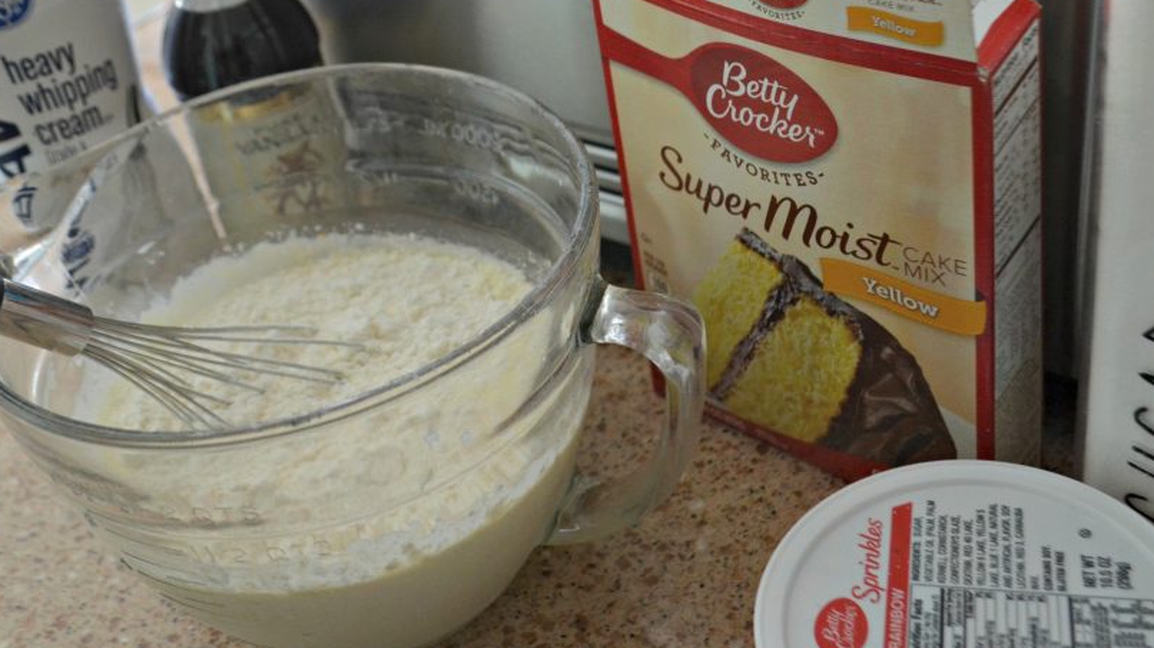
the surface at (x=291, y=143) distance from viewpoint	72.1 cm
depth at the cake mix box	56.8 cm
viewer distance to the surface at (x=580, y=70)	71.6 cm
extra camera distance the vanilla extract bottle at (x=241, y=50) compared to the surface at (x=801, y=308)	13.9 cm
